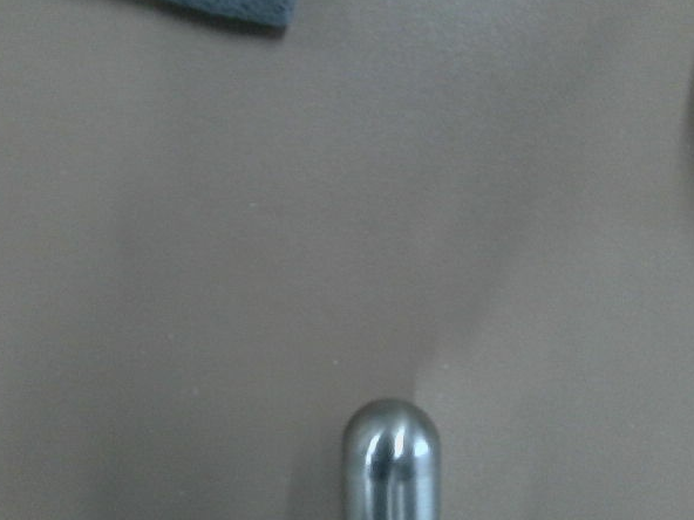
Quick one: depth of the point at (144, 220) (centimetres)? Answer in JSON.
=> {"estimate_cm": 19.0}
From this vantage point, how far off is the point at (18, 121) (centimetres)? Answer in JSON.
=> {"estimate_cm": 18.6}
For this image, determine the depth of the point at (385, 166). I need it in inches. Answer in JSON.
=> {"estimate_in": 7.4}
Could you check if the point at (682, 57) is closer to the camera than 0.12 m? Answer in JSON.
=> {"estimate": false}
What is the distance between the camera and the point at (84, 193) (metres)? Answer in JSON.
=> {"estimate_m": 0.189}
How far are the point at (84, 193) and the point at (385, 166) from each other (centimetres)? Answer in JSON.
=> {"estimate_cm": 10.5}
